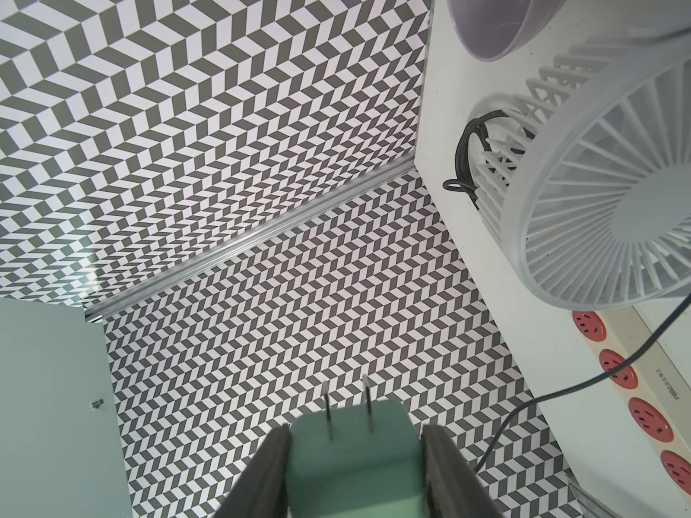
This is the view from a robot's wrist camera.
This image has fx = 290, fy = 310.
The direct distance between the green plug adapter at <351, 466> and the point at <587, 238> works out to 159 mm.
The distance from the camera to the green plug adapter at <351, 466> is 87 mm.
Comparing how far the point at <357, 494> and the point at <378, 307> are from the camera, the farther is the point at <378, 307>.
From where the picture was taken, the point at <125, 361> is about 720 mm away.
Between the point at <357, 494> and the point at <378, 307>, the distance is 602 mm.
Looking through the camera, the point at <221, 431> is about 657 mm away.
